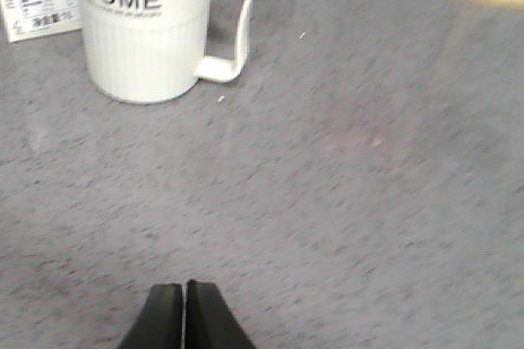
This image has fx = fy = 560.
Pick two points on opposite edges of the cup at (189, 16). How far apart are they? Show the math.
Real span ≈ 9.6 cm
Edge pixels: (82, 16), (249, 16)
Span in pixels = 249 − 82 = 167 px
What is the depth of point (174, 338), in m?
0.09
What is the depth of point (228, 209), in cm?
29.6
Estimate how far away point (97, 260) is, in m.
0.27
